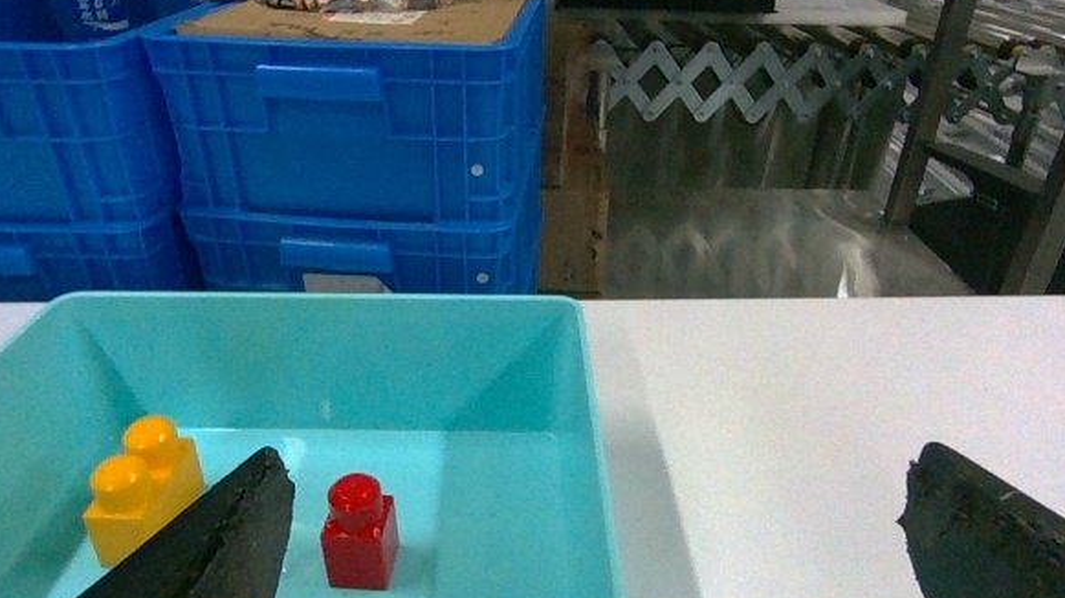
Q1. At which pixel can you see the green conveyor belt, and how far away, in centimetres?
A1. I can't spot any green conveyor belt.

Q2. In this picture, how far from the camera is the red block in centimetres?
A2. 35.7 cm

